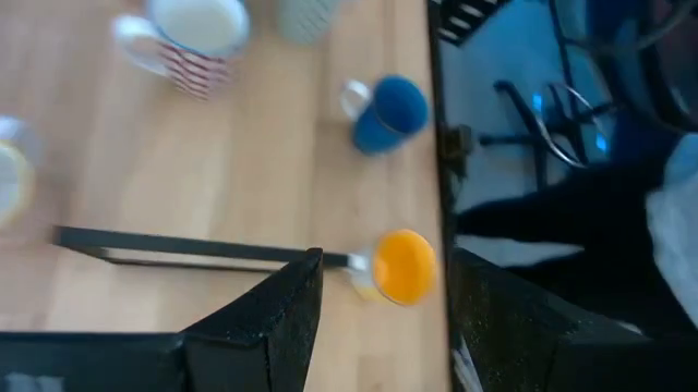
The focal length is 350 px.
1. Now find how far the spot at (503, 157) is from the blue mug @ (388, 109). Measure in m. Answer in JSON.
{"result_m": 1.624}
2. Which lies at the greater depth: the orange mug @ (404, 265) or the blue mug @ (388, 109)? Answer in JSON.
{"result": "blue mug"}
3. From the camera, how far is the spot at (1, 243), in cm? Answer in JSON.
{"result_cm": 29.9}
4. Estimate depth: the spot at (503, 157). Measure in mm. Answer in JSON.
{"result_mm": 1908}
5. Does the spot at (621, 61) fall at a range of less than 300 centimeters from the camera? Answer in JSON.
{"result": true}
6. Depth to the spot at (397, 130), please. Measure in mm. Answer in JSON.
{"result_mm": 487}
